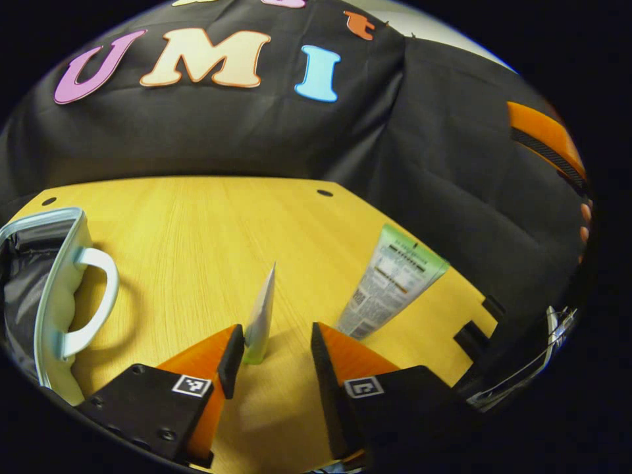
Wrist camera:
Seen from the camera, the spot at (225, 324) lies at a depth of 18 cm.
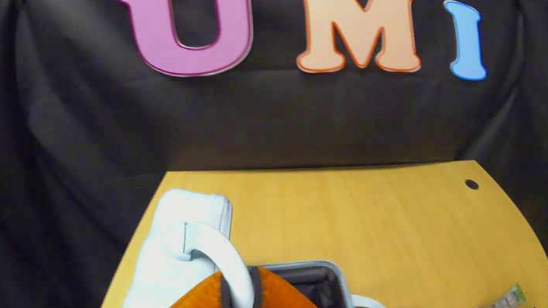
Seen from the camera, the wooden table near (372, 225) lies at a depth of 52 cm.
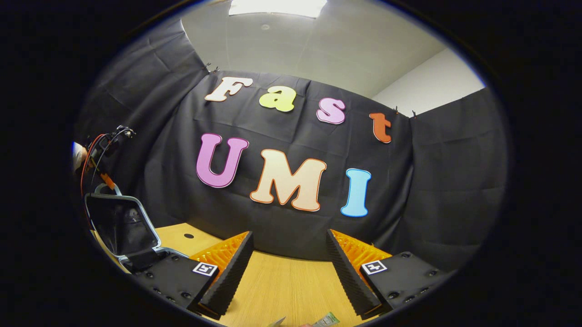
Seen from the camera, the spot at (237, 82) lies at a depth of 91 cm.
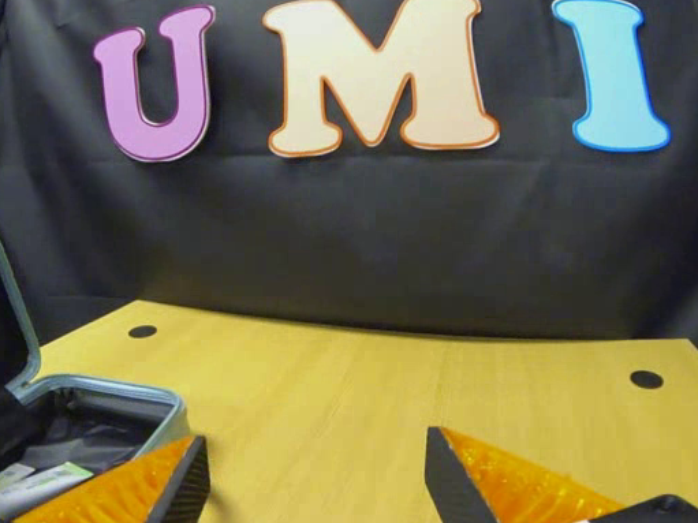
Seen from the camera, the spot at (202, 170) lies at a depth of 73 cm.
